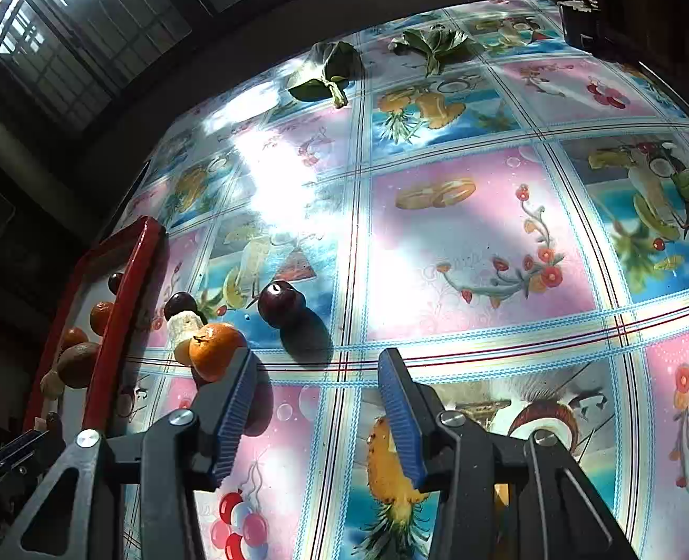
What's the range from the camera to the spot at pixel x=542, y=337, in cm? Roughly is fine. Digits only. 13
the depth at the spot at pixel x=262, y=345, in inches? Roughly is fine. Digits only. 7
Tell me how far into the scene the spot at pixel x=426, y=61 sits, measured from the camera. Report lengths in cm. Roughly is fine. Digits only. 31
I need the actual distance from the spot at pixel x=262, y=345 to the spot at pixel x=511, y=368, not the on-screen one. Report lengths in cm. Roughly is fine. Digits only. 14
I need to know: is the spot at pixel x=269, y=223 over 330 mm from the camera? no
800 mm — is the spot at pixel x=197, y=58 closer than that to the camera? no
